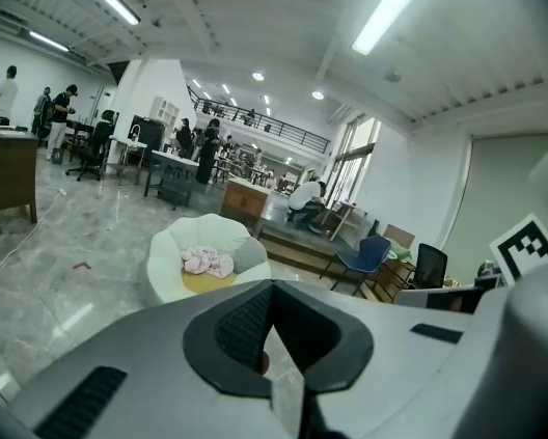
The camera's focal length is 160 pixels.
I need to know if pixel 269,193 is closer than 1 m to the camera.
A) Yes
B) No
B)
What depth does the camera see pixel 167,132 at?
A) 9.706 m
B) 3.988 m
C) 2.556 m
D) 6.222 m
B)
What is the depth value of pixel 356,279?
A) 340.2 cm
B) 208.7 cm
B)
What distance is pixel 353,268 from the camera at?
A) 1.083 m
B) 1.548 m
B)
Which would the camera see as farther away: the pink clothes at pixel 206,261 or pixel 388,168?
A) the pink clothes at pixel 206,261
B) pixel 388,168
B)
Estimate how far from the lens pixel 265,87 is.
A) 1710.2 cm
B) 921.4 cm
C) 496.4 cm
C)
